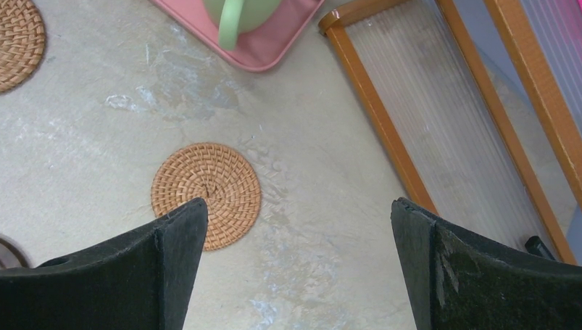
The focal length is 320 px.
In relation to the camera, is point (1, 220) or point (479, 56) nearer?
point (1, 220)

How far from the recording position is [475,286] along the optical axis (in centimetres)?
7.6

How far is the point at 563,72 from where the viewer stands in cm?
24.0

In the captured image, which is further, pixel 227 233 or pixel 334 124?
pixel 334 124

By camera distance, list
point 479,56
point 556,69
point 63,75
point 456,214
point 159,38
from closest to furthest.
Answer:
point 556,69 → point 63,75 → point 159,38 → point 456,214 → point 479,56

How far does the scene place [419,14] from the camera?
0.397 m

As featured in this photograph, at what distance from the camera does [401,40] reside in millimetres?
384

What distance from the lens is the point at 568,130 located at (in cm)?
22.7

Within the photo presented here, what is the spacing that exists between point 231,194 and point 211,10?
166 millimetres

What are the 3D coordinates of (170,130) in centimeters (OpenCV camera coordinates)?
(-11.1, -3.1, 29.5)

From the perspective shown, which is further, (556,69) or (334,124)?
(334,124)

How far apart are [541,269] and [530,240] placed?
422 millimetres

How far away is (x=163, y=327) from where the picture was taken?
102mm

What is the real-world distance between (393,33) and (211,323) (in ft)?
1.238

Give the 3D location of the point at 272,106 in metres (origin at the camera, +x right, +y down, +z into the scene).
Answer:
(-0.018, -0.060, 0.327)

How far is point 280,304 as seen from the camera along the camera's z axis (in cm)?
30.7

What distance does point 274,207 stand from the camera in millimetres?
316

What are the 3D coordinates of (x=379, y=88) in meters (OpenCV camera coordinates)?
(0.104, -0.090, 0.367)

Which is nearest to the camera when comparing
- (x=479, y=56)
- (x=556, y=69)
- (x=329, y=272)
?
(x=556, y=69)

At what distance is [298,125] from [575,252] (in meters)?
0.458

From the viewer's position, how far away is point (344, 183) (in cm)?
34.2

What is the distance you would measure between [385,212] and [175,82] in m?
0.259

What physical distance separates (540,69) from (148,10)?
1.096 feet
